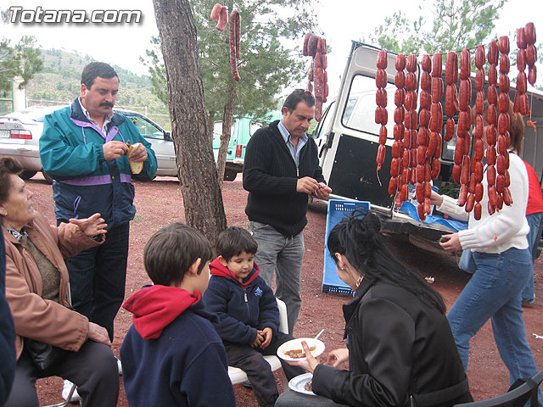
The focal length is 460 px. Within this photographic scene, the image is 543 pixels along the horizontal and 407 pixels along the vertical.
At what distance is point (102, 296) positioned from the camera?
3.27 meters

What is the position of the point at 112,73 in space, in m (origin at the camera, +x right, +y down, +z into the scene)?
(-1.08, -0.89, 3.15)

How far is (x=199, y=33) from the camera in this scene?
999 centimetres

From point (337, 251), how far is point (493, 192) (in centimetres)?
136

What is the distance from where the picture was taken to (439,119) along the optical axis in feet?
11.3

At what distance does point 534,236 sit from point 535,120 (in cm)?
356

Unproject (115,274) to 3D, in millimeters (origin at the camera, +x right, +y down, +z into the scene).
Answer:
(-1099, 500, 3268)

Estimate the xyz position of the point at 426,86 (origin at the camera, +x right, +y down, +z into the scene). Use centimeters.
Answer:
(118, -89, 351)

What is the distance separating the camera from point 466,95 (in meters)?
3.30

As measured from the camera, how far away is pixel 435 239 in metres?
6.09

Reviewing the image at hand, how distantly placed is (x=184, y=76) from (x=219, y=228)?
1332mm

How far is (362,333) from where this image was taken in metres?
1.84

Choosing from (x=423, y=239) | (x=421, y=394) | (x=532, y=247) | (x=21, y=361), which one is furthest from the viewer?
(x=423, y=239)

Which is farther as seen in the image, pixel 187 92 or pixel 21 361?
pixel 187 92

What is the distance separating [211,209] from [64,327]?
6.32 ft

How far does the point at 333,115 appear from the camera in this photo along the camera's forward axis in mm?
6488

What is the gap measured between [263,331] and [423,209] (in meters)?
1.60

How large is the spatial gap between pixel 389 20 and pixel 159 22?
1427 cm

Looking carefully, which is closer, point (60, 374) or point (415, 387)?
point (415, 387)

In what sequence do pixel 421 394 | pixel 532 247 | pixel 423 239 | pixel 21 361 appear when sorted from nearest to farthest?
pixel 421 394 → pixel 21 361 → pixel 532 247 → pixel 423 239

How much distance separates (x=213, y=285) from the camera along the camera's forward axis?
113 inches

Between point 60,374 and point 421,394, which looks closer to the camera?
point 421,394

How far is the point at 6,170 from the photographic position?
7.85 feet
